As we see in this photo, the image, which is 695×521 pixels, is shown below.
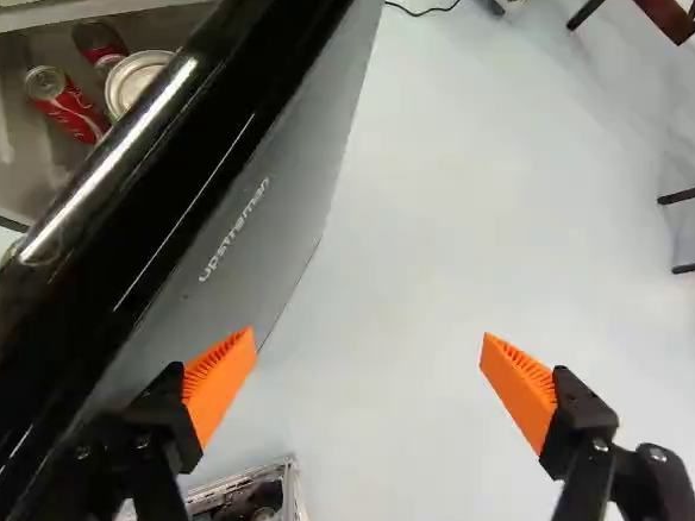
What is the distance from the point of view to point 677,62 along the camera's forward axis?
1.492 m

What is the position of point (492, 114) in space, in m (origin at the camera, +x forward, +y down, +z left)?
(1.173, -0.607, -0.604)

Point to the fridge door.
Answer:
[237,258]

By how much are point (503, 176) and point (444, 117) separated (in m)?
0.336

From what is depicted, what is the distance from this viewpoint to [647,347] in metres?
1.089

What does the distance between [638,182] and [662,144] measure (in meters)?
0.334

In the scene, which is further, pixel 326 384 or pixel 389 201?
pixel 389 201

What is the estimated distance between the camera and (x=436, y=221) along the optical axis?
1.026 meters

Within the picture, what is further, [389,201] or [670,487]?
[389,201]

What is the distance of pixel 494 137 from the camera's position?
1.152 m

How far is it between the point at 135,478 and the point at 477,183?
121.4 cm

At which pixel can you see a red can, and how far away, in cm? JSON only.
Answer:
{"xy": [69, 105], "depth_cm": 41.7}

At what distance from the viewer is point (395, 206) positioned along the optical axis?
3.316ft

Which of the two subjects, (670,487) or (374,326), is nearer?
(670,487)

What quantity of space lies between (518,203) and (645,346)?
0.843 metres

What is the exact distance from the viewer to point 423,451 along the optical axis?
83.6 centimetres

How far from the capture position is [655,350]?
1095mm

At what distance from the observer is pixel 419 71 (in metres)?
1.152

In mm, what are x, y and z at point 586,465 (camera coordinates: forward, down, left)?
(85, 70, -81)
